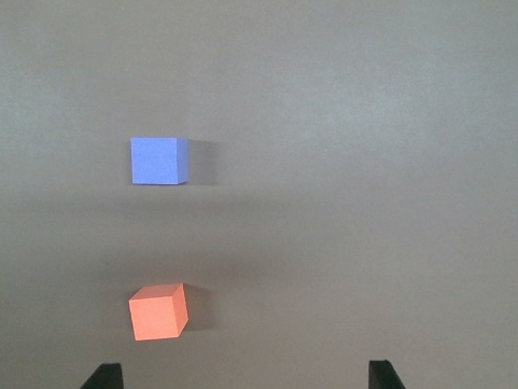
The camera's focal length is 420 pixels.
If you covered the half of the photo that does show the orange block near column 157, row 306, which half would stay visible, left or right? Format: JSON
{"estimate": "right"}
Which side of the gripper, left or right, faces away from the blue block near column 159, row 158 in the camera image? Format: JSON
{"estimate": "right"}
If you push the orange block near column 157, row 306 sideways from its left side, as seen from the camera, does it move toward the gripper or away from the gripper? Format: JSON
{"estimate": "toward the gripper"}
